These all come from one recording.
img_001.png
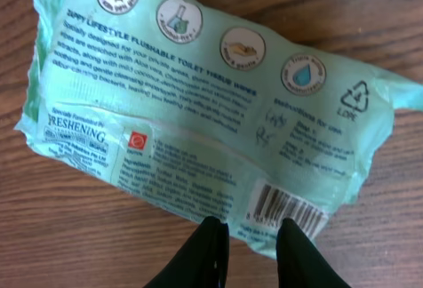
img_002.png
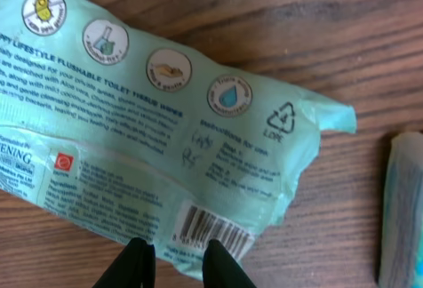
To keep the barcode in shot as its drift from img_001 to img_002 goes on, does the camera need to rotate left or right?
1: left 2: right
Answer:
1
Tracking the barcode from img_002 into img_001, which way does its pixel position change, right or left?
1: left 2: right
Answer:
2
